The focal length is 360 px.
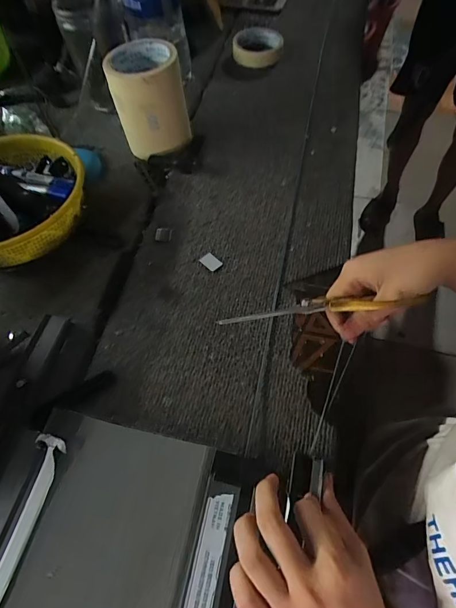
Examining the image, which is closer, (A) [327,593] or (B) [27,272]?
(A) [327,593]

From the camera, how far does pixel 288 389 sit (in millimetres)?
359

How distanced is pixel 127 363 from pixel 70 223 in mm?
183

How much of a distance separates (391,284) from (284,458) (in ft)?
0.603

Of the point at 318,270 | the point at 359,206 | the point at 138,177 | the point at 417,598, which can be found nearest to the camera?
the point at 417,598

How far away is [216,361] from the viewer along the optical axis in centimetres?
37.4

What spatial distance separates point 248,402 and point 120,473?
130 millimetres

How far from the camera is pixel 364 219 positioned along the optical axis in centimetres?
164.6

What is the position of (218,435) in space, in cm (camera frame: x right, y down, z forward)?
(-0.9, 12.4, 33.9)

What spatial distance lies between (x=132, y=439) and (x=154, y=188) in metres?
0.331

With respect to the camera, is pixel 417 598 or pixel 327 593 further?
pixel 417 598

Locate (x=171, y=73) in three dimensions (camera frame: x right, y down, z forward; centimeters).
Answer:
(-7.3, -29.7, 46.5)

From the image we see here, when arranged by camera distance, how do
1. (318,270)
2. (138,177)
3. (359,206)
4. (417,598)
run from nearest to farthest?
(417,598) < (318,270) < (138,177) < (359,206)

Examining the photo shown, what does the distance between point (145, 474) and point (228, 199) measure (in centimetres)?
34.6

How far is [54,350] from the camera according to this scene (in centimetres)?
37.4

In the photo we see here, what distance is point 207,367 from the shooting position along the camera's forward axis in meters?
0.371

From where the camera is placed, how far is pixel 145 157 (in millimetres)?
531

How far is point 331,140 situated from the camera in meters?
0.537

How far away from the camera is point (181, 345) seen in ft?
1.259

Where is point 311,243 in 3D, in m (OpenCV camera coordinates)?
(0.103, -0.075, 0.447)

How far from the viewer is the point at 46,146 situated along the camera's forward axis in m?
0.477

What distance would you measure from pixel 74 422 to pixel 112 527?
0.093 meters
